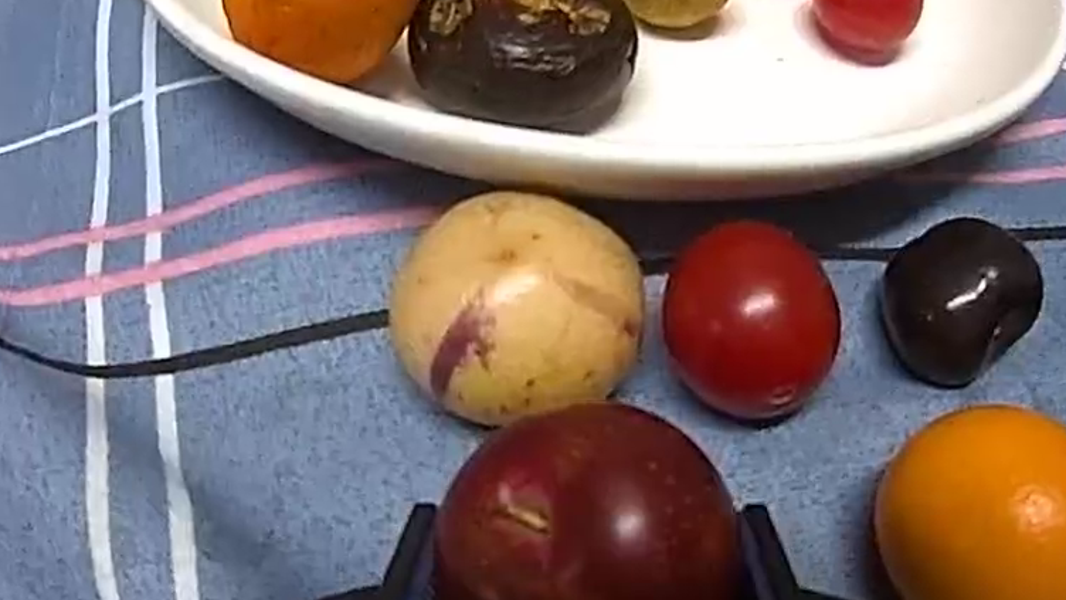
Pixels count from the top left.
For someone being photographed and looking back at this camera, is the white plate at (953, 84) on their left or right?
left
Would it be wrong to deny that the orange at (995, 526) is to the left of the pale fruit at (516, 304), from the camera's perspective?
no
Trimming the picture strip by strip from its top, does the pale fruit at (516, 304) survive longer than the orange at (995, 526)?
no
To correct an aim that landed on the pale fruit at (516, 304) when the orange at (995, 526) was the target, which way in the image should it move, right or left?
right
